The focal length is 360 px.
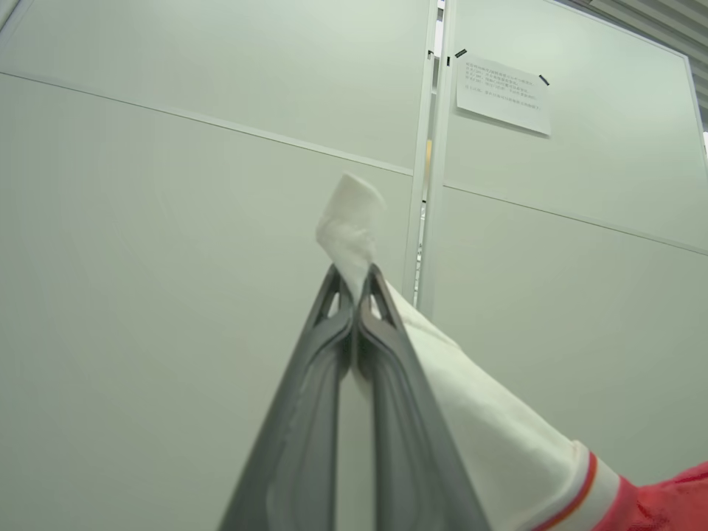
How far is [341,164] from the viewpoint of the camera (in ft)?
2.706

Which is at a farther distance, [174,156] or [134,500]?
[174,156]

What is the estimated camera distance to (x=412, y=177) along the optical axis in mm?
886

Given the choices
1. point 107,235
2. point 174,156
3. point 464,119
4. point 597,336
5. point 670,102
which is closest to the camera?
point 107,235

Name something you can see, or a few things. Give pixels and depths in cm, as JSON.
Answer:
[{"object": "paper notice", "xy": [504, 95], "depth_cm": 103.0}]

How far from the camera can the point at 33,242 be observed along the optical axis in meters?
0.626

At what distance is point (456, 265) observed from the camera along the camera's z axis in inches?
33.27

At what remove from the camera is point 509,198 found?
0.945 metres

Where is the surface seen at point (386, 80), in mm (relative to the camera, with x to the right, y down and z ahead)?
(87, -501, 951)

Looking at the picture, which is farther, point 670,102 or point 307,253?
point 670,102

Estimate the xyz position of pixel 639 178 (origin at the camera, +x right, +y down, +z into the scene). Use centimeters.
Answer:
(87.3, -26.6, 109.0)

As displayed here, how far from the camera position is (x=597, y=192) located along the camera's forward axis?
1030mm

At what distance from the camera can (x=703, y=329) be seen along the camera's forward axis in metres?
0.976

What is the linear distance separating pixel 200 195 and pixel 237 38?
0.447 m

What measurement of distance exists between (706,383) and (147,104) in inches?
60.59

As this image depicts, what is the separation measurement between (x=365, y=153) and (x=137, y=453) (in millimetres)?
767

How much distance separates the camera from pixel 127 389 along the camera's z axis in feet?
2.006

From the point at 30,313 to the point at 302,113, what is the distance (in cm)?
68.8
